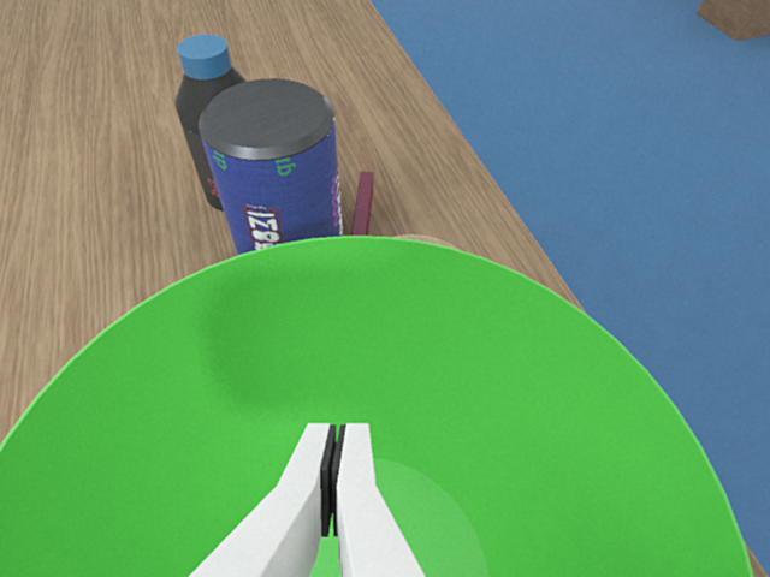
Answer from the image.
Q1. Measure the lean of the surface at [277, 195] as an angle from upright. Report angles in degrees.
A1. about 0°

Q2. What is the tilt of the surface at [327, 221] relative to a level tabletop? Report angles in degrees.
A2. about 90°

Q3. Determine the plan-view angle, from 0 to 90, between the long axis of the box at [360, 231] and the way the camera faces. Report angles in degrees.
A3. about 3°

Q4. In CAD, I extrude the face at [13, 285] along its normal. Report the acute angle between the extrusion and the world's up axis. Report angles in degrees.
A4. about 0°

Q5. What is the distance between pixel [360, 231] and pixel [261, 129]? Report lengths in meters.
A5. about 0.10 m

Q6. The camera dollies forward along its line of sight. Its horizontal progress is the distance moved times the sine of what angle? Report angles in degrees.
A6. about 38°

